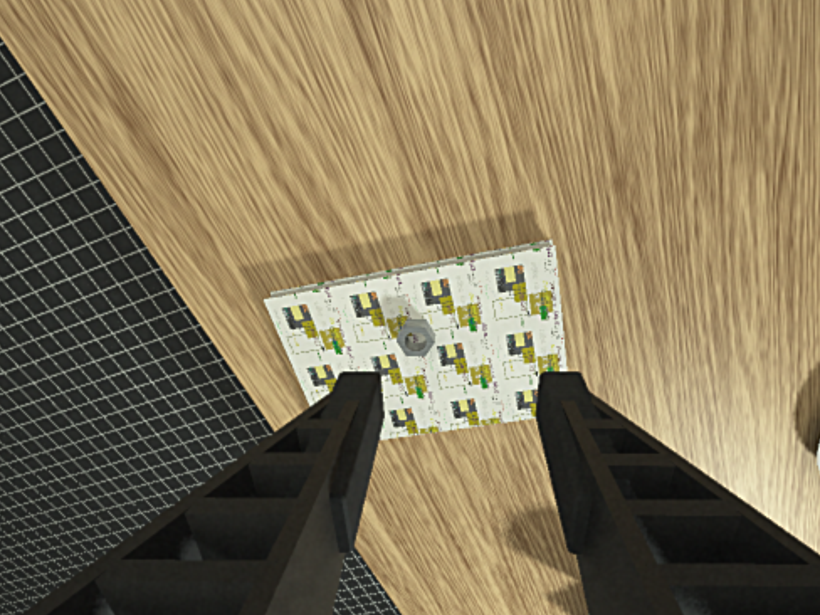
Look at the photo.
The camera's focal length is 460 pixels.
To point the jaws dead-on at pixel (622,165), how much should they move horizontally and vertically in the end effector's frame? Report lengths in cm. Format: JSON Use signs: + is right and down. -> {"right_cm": 11.0, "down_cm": -1.8}
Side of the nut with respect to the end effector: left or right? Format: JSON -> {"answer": "left"}
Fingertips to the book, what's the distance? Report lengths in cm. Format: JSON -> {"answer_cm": 26.2}
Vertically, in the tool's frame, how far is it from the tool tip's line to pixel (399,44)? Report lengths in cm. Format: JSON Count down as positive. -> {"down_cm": -8.6}
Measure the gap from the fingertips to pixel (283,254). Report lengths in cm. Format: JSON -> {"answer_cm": 29.5}
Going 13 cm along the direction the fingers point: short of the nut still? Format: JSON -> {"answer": true}
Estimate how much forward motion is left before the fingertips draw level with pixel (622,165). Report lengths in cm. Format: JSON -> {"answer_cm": 25.4}
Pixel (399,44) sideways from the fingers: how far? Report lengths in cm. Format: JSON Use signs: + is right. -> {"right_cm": -3.8}
